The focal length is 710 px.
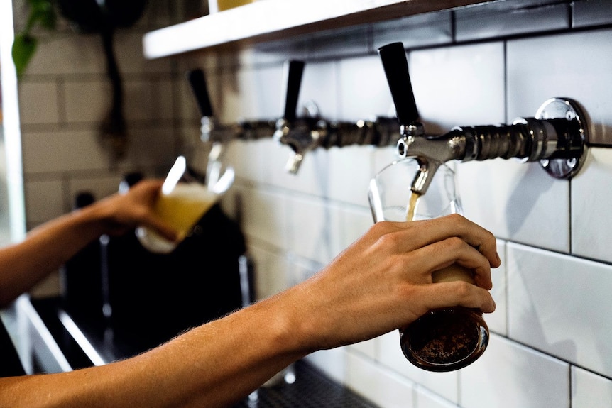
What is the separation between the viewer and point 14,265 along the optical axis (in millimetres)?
1173

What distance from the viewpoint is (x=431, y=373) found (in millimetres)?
912

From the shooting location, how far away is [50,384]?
0.59 meters

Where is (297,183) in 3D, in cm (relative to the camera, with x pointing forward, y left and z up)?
(124, 1, 4)

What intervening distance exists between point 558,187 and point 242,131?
554mm

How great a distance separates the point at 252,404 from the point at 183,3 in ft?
3.34

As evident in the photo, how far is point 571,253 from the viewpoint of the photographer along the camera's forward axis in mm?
683

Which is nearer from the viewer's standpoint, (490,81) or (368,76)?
(490,81)

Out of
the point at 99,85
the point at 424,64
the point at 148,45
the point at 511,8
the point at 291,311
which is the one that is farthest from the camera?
the point at 99,85

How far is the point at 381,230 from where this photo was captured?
557mm

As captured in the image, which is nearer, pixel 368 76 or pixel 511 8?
pixel 511 8

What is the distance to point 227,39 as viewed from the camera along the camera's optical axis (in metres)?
0.86

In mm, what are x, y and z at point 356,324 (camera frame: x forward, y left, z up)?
(542, -39, -92)

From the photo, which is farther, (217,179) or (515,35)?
(217,179)

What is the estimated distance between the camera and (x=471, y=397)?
85 centimetres

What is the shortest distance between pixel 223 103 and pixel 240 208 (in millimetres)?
228

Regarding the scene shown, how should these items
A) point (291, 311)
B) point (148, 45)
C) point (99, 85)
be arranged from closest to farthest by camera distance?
point (291, 311)
point (148, 45)
point (99, 85)

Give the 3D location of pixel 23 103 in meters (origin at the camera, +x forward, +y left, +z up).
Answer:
(1.63, 0.65, 0.23)

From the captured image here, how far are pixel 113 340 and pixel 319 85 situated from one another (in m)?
0.57

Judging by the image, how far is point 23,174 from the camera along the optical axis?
165 cm

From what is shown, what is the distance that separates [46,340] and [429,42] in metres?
0.89

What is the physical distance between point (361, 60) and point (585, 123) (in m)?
0.42

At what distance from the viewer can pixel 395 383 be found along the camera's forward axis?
991mm
